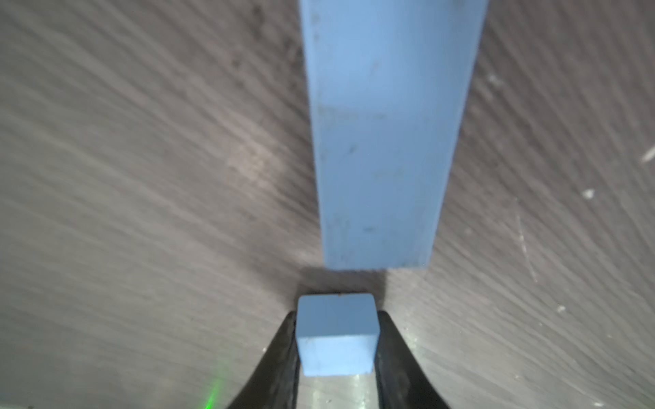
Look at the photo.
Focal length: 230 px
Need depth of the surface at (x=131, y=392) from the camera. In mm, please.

approx. 137 millimetres

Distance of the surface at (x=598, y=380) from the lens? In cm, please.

approx. 12.5 centimetres

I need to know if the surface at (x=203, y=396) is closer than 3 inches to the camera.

no

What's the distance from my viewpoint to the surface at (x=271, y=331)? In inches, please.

approx. 4.2 inches

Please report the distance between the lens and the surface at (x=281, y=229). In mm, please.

approx. 76 millimetres

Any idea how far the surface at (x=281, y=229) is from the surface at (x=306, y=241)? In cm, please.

approx. 0.9 centimetres

